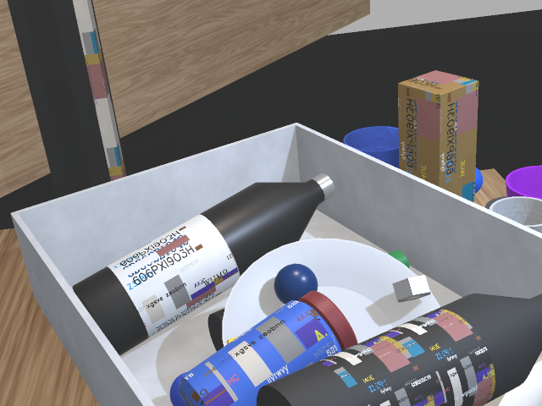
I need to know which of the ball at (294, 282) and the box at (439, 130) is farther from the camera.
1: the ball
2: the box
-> 2
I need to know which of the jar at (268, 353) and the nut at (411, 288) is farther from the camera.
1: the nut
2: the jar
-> 1
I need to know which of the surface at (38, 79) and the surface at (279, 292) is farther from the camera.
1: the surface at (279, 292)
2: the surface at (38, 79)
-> 2
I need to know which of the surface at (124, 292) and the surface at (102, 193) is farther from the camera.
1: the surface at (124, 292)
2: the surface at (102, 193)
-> 2
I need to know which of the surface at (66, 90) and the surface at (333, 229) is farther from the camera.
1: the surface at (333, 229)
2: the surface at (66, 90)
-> 2
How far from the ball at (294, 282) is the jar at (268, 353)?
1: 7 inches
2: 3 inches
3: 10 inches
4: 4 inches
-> 1
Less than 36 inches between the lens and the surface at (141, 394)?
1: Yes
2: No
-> 1
